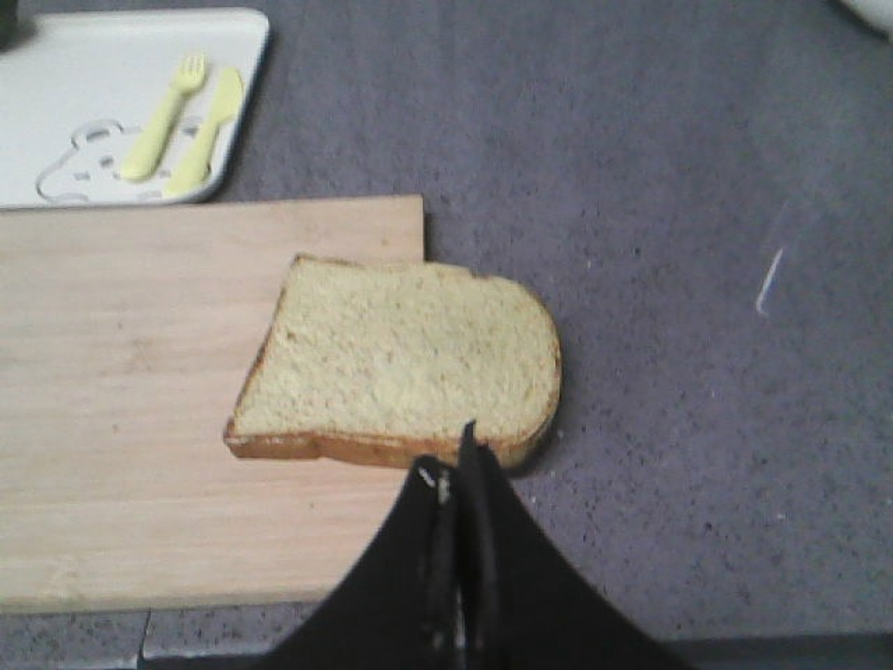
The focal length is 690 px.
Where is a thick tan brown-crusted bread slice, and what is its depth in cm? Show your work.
Position in the image: (383, 356)
Edges: (257, 358), (560, 371)
Apparent span = sqrt((560 - 257)**2 + (371 - 358)**2) = 303 px
Actual span ~ 14.0 cm
Depth = focal length * actual span / apparent span = 690 * 14.0 / 303 = 31.9 cm
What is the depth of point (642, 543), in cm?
29.1
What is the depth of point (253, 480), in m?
0.299
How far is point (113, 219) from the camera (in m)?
0.412
